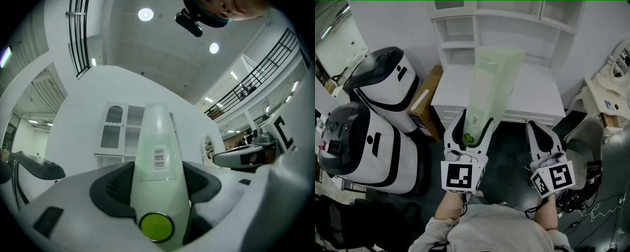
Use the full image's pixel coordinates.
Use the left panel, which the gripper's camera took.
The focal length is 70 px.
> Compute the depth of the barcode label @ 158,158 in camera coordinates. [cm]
Its depth is about 8.1 centimetres.
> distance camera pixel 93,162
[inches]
Roughly 22.5 inches.
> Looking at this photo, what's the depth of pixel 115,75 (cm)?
It's roughly 156.1 centimetres from the lens.
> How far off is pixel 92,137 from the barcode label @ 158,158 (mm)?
Somewhere around 1083 millimetres.
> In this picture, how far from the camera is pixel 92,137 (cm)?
Close to 76.8 centimetres.
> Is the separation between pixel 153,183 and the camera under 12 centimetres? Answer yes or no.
Yes.
